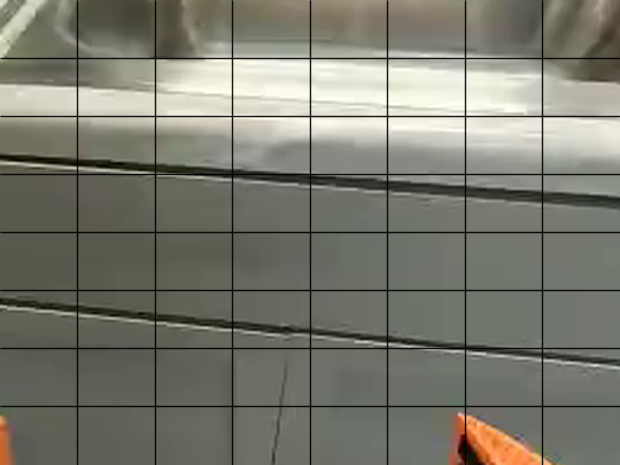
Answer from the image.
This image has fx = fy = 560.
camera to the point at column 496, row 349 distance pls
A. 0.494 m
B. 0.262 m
A.
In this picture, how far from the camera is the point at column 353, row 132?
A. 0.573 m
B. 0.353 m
B.
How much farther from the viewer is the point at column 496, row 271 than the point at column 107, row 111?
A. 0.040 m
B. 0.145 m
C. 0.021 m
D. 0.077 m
D.
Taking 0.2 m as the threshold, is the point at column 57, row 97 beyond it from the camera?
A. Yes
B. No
A.
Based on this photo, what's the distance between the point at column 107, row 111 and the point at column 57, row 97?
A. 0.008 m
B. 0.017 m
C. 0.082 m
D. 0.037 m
D.
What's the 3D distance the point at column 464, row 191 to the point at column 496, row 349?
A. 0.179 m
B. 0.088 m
A.
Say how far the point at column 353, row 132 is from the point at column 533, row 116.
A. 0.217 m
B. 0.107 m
B.
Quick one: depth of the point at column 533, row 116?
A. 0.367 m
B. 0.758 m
A.
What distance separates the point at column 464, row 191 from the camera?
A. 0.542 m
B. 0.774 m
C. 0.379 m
C.
